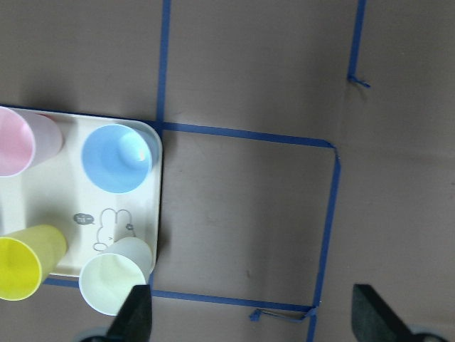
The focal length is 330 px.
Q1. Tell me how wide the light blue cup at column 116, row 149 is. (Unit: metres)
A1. Just about 0.085 m.

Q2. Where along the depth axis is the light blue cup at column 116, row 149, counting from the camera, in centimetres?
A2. I'd estimate 42.4 cm.

